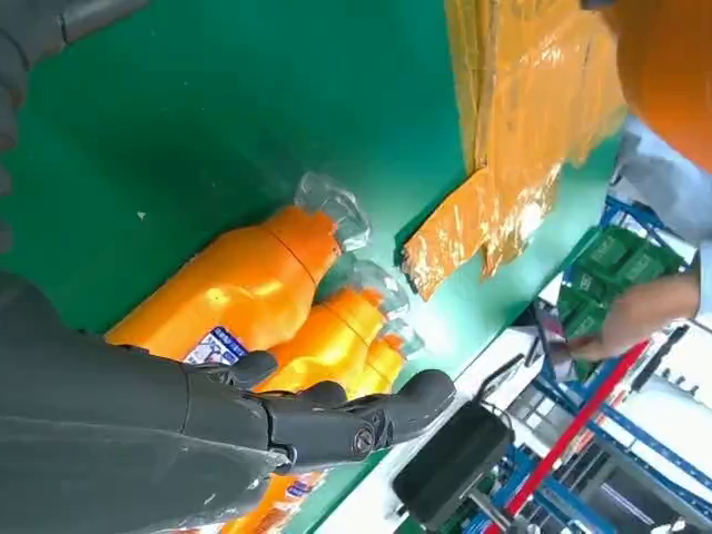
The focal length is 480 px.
(1) i need the depth for the point at column 83, row 296
In centimetres, please. Digits only.
Solution: 27.1
(2) Judge whether the point at column 454, row 229 lies more than 90 cm away from the camera.
Solution: no
(3) Tell me if the point at column 191, row 243 is nearer to the camera than 10 cm.
Solution: no
(4) Estimate the distance between the camera and the point at column 342, row 71. In centimetres, please. Digits only.
Solution: 31.7
(5) Depth estimate for the point at column 265, row 56, please. In centimetres, please. Digits only.
Solution: 27.2
(6) In this picture, how far from the camera is the point at column 247, row 47, in centimetres? Digits only.
Solution: 26.2
(7) How far does the camera sit from the point at column 286, row 319, in centimetres? Digits only.
Solution: 30.1
